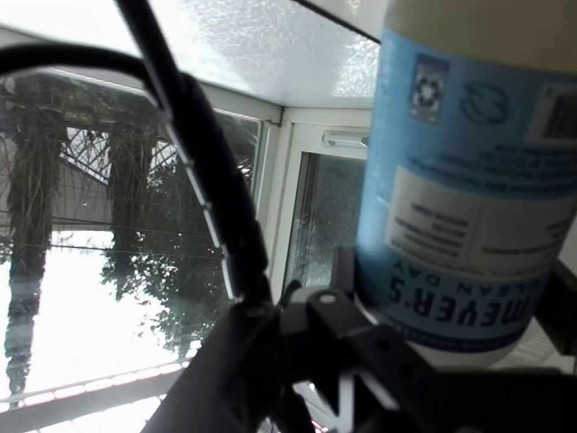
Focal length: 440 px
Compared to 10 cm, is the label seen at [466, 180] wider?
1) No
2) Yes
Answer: 1
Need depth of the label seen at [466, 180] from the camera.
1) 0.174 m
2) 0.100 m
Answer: 2
